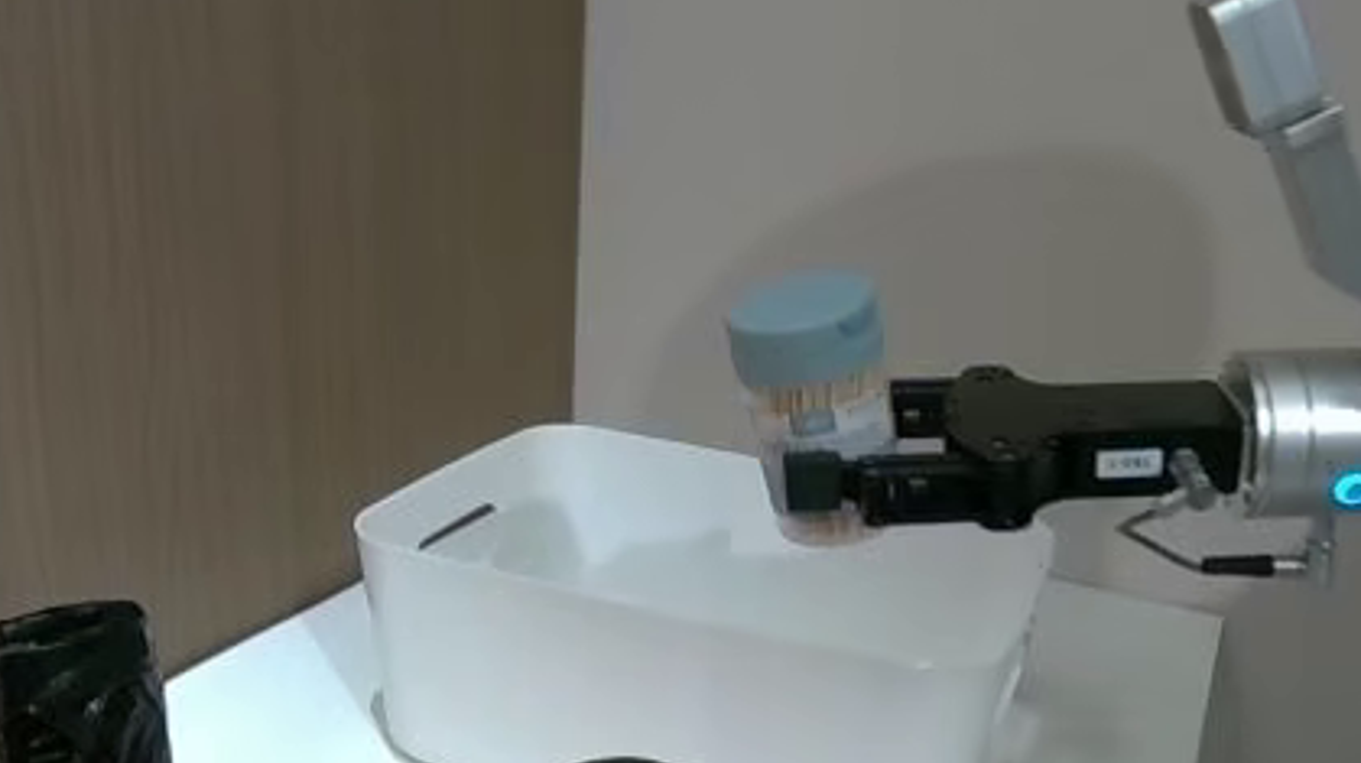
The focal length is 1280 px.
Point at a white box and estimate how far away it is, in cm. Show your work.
Location: (550, 670)
Edges: (362, 564), (997, 716)
Apparent size = √((997 − 362)² + (716 − 564)²) = 653 px
Actual size ≈ 27.7 cm
Distance from the camera = focal length × actual size ÷ apparent size = 1280 × 27.7 ÷ 653 = 54.3 cm
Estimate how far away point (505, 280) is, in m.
0.843
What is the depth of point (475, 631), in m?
0.543
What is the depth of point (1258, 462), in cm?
41.0
